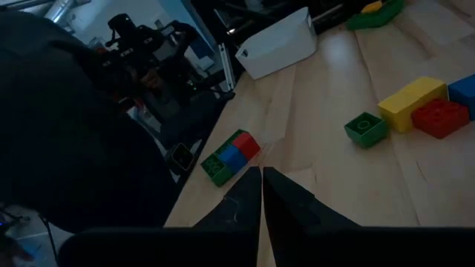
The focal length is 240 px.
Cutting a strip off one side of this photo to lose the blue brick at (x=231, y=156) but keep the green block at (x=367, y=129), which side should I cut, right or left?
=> left
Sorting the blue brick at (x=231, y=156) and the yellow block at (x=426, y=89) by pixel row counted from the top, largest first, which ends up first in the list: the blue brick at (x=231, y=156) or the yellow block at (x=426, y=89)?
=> the blue brick
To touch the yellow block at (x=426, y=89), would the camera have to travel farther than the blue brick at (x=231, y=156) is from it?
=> no
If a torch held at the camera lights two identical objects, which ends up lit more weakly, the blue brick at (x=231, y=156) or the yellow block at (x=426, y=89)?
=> the blue brick
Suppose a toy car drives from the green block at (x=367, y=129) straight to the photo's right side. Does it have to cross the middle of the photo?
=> no
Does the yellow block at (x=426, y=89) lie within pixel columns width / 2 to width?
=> yes
